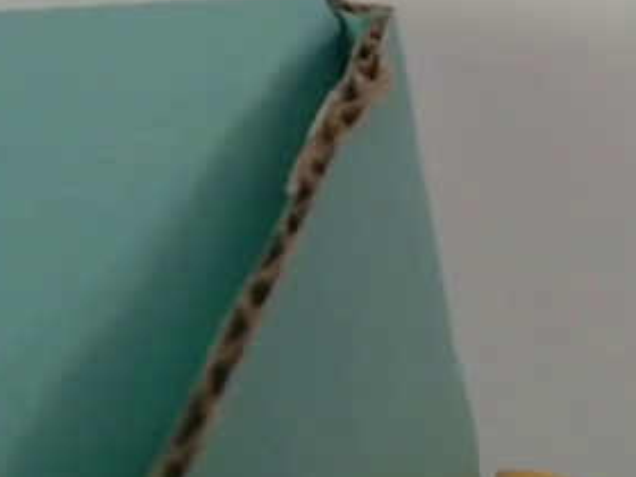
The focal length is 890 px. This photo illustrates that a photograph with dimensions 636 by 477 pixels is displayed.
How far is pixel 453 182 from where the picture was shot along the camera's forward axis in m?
0.30

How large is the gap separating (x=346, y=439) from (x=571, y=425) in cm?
20.0

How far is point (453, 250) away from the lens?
28.9 centimetres

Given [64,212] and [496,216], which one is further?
[496,216]

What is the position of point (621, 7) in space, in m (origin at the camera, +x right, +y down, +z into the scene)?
(0.114, -0.087, 0.321)

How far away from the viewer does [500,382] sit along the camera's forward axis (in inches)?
10.44

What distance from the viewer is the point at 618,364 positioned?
260 mm

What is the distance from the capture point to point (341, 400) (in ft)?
0.23

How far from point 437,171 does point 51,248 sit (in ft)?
0.81

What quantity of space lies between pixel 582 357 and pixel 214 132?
0.22 m

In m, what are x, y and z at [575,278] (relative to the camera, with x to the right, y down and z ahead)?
(0.081, 0.013, 0.275)

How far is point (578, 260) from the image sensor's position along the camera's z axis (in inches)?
10.94

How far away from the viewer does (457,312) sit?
0.28 metres

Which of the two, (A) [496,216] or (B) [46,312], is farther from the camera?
(A) [496,216]

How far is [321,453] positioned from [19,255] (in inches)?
1.04

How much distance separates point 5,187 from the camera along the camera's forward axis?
0.07 meters

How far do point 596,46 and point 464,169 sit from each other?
2.79 inches

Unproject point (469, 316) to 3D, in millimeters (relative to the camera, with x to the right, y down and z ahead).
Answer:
(48, 24, 277)

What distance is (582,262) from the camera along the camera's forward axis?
277 mm
